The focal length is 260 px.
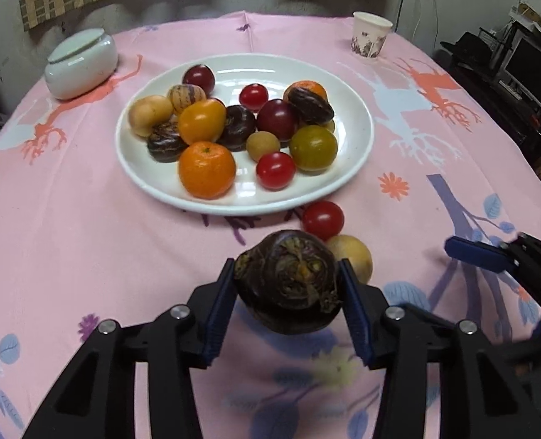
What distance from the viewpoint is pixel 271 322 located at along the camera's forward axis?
103mm

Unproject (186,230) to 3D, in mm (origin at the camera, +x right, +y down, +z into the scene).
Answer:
(-65, 9, 190)

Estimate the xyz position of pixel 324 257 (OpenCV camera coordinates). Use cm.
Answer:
(2.3, 1.6, 10.6)

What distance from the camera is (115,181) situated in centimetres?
20.8

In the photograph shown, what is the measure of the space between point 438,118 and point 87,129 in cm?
47.7

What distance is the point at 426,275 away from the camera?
7.13 inches

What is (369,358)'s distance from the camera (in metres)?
0.067

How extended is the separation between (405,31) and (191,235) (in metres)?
1.315

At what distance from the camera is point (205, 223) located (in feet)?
0.631

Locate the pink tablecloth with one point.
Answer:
[79, 226]

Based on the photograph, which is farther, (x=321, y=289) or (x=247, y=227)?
(x=247, y=227)

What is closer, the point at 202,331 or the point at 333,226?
the point at 202,331

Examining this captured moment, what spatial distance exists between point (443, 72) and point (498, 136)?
20.2 centimetres

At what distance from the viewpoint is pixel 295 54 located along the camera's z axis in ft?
1.148

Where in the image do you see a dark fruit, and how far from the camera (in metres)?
(289, 280), 0.098 metres

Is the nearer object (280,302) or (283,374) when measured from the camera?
(280,302)

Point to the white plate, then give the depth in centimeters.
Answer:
(353, 168), 18.4 centimeters

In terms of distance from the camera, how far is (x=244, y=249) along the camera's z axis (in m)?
0.185

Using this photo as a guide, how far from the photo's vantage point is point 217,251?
0.183 metres

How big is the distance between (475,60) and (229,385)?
1424 millimetres
